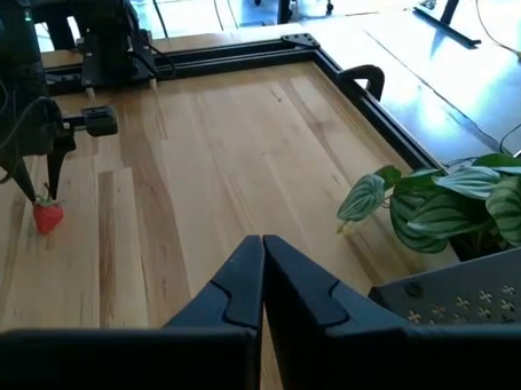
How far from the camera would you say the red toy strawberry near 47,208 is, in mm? 412 mm.
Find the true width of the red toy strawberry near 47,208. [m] 0.033 m.
